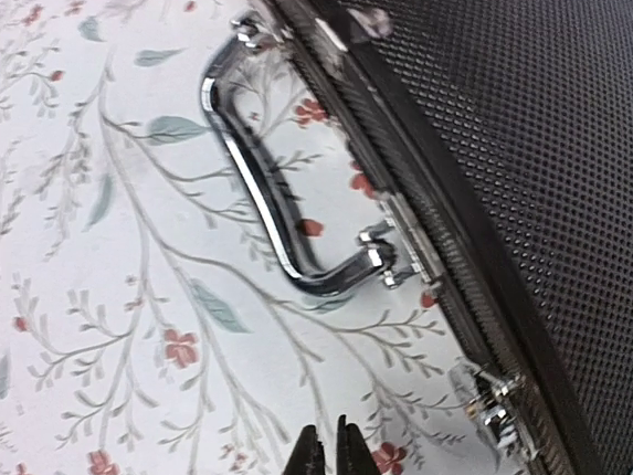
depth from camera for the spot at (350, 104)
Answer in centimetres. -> 9.4 cm
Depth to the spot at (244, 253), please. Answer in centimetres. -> 13.6 cm
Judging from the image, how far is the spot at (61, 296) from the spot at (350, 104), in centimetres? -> 14.4 cm
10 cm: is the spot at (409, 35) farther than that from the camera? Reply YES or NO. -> NO
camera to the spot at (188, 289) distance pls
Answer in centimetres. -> 13.5 cm
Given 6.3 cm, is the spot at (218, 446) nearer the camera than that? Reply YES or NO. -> NO
